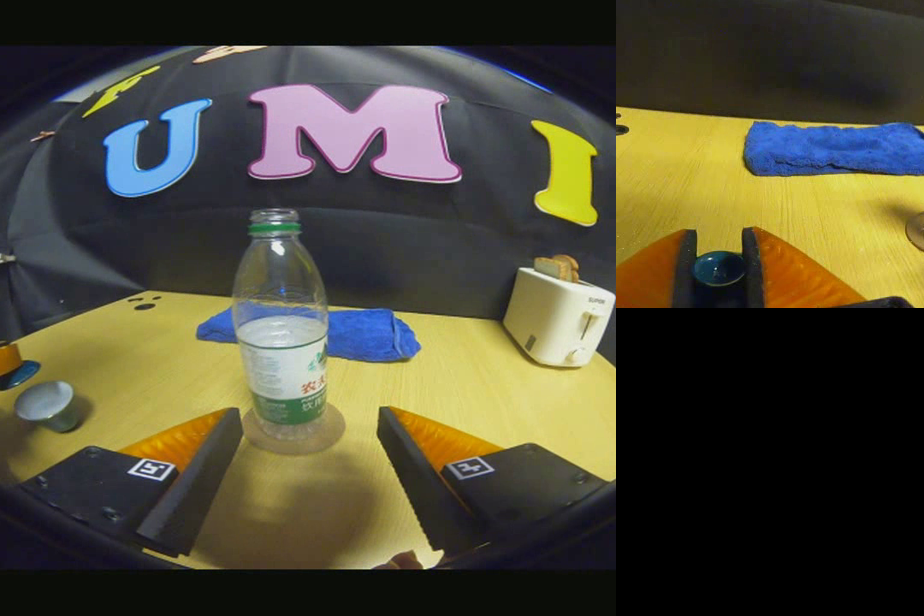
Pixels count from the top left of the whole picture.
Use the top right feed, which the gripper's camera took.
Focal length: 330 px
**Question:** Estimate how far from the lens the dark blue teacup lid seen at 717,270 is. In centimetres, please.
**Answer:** 12.5cm

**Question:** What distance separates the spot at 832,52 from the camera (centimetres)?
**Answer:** 55.7cm

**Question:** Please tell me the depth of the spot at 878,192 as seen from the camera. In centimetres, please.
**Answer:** 42.1cm

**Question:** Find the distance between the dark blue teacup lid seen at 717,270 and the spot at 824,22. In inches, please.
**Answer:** 20.3in

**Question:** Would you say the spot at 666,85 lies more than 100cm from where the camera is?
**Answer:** no

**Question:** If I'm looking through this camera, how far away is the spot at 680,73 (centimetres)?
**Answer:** 58.8cm

